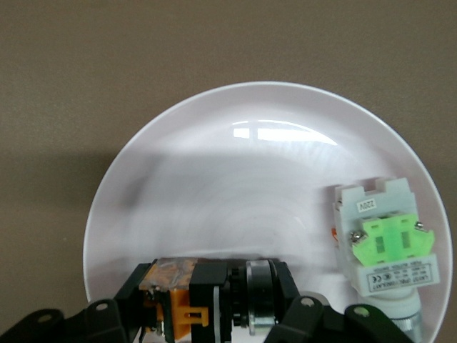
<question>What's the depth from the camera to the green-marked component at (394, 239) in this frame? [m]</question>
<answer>Roughly 0.126m.</answer>
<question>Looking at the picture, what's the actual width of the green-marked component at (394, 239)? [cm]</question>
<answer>Somewhere near 2.0cm.</answer>
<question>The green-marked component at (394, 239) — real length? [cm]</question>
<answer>Maybe 3.6cm.</answer>
